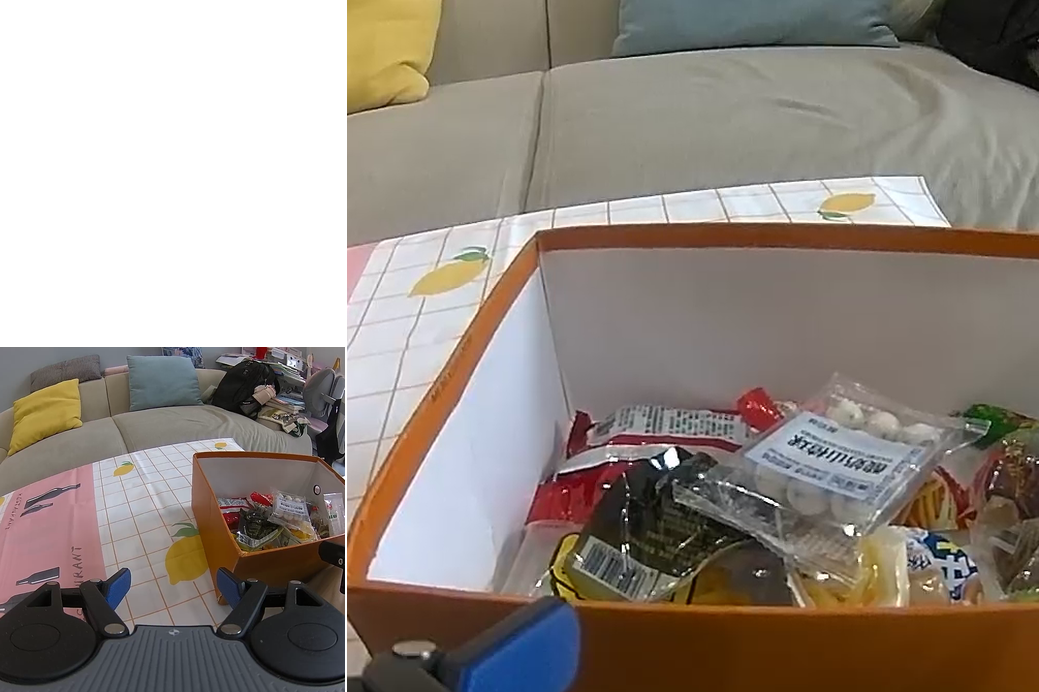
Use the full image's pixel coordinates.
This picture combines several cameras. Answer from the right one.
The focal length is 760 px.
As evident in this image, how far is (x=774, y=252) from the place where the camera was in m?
0.352

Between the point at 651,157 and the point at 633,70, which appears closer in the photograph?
the point at 651,157

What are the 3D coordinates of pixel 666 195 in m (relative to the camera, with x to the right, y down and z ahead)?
(-0.027, -0.136, 0.696)

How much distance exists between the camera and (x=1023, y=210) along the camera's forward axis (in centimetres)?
77.6

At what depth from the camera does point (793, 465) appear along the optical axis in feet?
0.883

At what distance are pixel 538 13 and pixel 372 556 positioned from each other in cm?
124.0

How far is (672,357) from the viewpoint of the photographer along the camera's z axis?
15.34 inches

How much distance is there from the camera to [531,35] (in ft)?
4.134

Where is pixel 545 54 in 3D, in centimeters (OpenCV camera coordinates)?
(-26.9, -50.7, 127.3)

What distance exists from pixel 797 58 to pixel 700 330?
78.4 centimetres

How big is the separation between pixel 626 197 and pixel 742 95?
268mm

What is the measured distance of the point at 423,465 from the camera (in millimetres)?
247

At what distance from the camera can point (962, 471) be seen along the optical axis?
36.6 centimetres

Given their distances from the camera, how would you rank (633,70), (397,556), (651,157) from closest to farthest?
(397,556), (651,157), (633,70)

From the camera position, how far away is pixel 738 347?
0.383 meters

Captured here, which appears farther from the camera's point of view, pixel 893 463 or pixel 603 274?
pixel 603 274

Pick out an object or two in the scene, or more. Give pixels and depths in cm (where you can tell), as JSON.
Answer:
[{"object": "beige sofa", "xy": [737, 139], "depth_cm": 80.2}, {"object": "dark green packet", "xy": [654, 525], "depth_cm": 29.7}, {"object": "open orange box", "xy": [841, 661], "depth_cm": 17.6}, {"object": "red packet", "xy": [645, 433]}]

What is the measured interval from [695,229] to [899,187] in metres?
0.404
